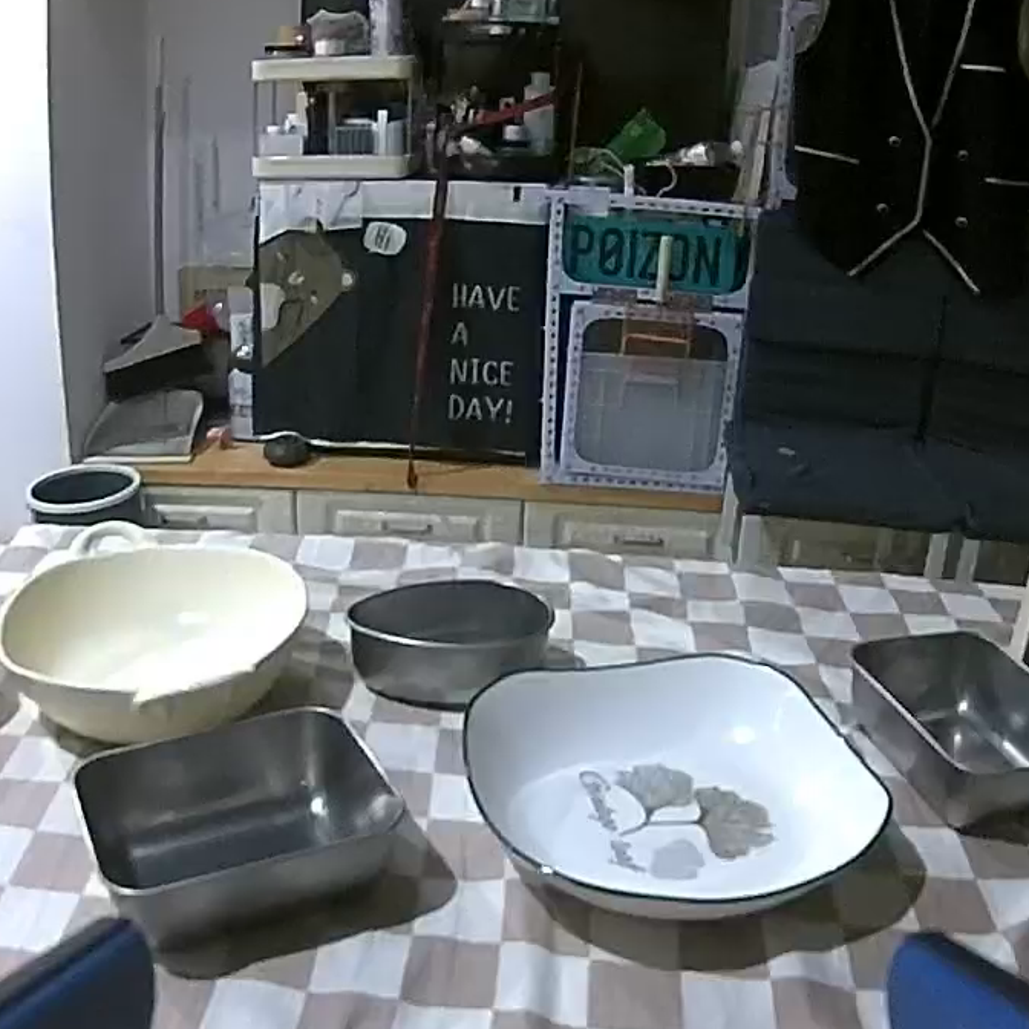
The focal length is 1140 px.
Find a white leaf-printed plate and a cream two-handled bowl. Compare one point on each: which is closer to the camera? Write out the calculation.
White leaf-printed plate: pixel (674, 784), depth: about 57.9 cm
Cream two-handled bowl: pixel (129, 639), depth: about 67.2 cm
Compare the depths: 57.9 < 67.2
Closer to the camera: white leaf-printed plate
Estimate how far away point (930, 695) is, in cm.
64.4
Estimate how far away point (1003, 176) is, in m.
1.869
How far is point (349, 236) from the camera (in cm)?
215.6
